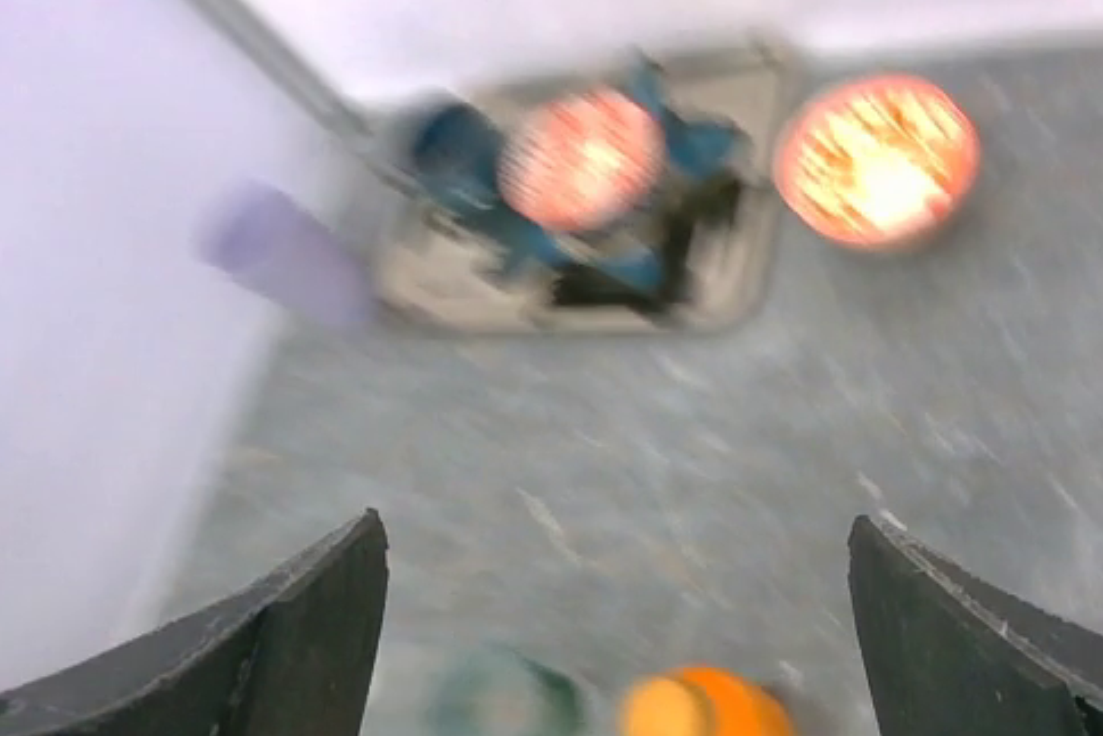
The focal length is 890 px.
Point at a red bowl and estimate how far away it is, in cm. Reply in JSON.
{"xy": [878, 151], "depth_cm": 59.2}
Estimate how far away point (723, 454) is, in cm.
58.1
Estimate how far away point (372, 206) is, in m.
0.86
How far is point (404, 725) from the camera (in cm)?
60.3
